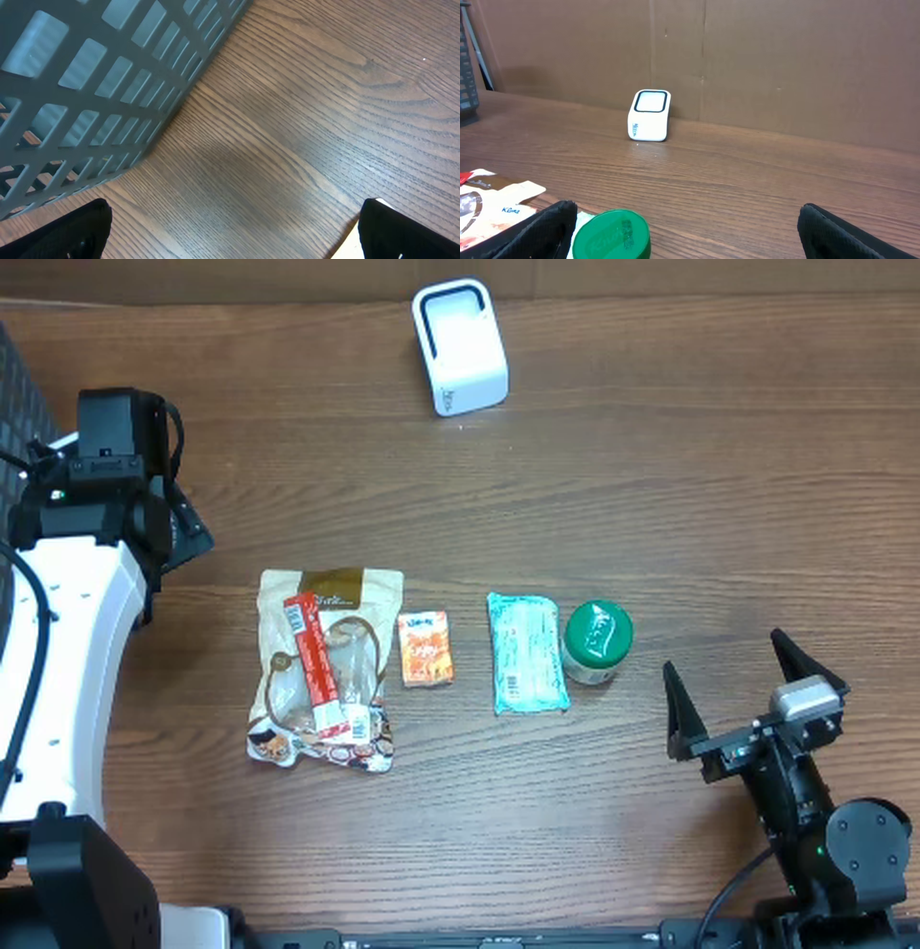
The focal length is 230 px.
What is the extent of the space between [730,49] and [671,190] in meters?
0.363

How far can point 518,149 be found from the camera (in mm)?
489

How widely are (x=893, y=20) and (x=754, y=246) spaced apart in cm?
49.9

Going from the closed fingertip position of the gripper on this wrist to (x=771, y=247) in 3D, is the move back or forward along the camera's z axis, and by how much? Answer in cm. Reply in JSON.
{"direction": "forward", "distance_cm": 20.1}

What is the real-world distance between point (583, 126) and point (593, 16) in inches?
12.01

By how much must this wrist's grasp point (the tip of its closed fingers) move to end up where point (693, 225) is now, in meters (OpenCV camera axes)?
(0.009, 0.100, 0.228)

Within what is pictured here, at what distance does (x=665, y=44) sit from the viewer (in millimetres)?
603

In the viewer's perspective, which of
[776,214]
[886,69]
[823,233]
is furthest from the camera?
[886,69]

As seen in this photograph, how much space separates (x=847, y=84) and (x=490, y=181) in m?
0.715

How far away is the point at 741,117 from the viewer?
61.8 cm

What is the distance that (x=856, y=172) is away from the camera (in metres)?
0.453

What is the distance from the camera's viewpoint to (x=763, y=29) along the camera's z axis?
0.520 metres

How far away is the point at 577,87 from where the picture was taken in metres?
0.749

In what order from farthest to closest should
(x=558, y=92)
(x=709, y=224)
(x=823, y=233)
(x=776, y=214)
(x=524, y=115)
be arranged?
(x=558, y=92), (x=524, y=115), (x=776, y=214), (x=709, y=224), (x=823, y=233)

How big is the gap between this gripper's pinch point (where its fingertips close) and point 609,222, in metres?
0.155

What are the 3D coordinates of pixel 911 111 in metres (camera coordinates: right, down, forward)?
(0.479, -0.036, 0.496)

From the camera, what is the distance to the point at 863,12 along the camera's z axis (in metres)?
0.456

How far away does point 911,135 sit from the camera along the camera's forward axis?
51.3 centimetres

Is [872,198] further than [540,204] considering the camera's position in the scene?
Yes

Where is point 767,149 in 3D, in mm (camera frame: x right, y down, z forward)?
(181, 47, 528)

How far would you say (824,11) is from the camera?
474mm

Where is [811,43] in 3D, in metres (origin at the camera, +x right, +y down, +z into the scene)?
(0.269, -0.185, 0.503)

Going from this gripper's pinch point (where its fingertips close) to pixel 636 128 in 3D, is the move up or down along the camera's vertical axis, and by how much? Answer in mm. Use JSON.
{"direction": "up", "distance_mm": 35}

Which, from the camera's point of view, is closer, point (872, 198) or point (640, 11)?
point (872, 198)

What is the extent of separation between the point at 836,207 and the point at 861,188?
0.295 ft

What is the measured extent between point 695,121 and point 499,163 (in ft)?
1.459

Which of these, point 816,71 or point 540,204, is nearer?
point 540,204
